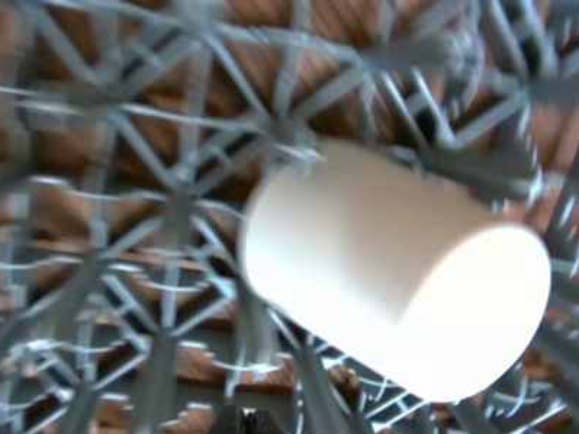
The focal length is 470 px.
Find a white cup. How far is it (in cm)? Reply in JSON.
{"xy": [383, 260], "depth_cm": 13.2}
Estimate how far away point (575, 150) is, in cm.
23.4
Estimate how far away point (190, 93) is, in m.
0.20
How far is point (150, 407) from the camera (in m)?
0.18
